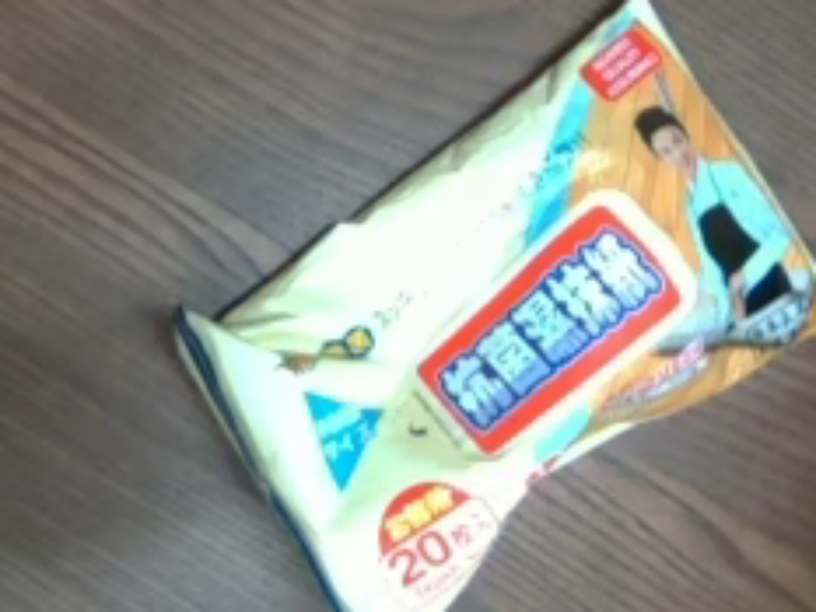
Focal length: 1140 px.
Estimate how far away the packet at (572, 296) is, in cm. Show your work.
Physical span ≈ 19.6 cm
Endpoints: (275, 503), (752, 171)
Span in the image = √((752 - 275)² + (503 - 171)²) = 581 px
Depth = focal length · physical span / span in the image = 1140 · 19.6 / 581 = 38.5 cm
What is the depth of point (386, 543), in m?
0.35
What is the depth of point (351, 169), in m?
0.40
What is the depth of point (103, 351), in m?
0.39
